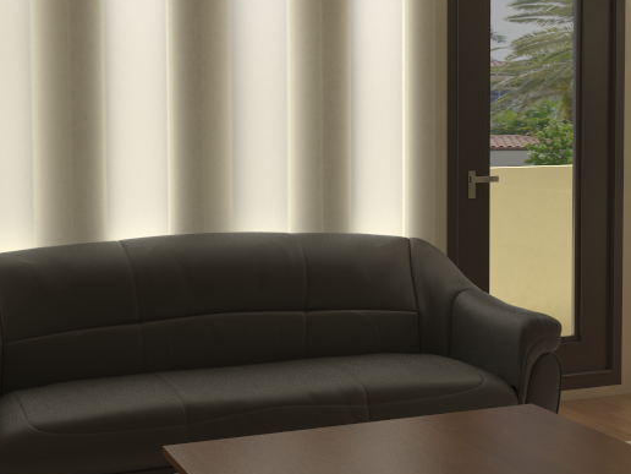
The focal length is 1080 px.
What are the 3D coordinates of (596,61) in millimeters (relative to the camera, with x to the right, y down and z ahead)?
(1387, -865, 5346)

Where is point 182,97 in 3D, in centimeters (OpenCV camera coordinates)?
(-56, -59, 453)

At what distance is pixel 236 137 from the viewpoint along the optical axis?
182 inches

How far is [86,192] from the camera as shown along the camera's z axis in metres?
4.41

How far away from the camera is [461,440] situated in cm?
304

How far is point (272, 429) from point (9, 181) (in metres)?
1.51

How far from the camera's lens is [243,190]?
4665mm

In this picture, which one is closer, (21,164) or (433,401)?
(433,401)

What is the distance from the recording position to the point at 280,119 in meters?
4.70

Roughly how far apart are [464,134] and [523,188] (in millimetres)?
443

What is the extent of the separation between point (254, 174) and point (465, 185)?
3.50 ft

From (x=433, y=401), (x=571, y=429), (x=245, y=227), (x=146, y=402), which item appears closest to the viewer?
(x=571, y=429)

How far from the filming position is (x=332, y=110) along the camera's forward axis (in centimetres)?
479

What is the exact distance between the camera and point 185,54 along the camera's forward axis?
451 centimetres

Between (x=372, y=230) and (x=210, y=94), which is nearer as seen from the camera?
(x=210, y=94)

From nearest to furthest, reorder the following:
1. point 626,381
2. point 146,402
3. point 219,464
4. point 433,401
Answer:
1. point 219,464
2. point 146,402
3. point 433,401
4. point 626,381

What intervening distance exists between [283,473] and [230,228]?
2022 mm

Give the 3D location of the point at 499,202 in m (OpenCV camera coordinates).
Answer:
(0.89, -0.17, 5.24)

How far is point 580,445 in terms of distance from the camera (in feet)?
9.83

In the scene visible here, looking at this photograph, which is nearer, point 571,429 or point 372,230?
point 571,429

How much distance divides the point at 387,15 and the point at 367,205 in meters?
0.86

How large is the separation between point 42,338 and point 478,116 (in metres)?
2.31

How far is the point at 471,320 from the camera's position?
4373 millimetres
